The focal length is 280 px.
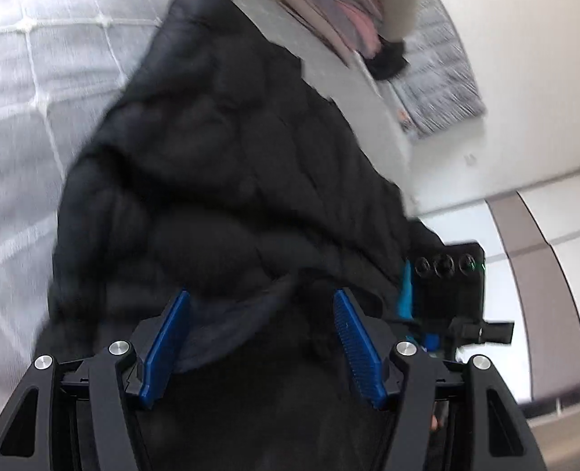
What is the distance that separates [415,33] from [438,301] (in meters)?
1.86

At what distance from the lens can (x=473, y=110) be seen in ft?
4.87

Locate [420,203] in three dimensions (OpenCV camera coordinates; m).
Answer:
(1.072, -0.244, 2.094)

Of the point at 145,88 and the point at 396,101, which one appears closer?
the point at 145,88

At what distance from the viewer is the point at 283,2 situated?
18.62 inches

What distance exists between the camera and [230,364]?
16.0cm

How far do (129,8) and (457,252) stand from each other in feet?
1.34

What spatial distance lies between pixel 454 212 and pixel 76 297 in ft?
7.67

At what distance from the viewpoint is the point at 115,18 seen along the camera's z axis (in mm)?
129

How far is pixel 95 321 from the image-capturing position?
3.91 inches

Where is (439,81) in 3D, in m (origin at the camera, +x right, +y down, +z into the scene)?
(1.038, -0.998, 1.461)

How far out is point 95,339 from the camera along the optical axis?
0.318 ft

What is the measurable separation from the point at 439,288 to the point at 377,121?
2.490 ft

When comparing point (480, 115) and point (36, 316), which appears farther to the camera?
point (480, 115)

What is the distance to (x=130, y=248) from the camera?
4.67 inches

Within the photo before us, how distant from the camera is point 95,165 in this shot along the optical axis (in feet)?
0.33

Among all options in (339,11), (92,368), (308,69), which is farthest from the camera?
(339,11)

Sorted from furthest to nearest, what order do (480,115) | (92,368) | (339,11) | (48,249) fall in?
(480,115) > (339,11) > (48,249) > (92,368)

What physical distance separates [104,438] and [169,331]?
5.0cm

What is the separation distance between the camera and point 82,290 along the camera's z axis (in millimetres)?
94

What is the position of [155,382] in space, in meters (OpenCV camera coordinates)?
(-0.038, 0.044, 0.067)

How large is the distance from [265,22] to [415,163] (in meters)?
1.88

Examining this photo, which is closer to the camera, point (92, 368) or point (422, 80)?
point (92, 368)
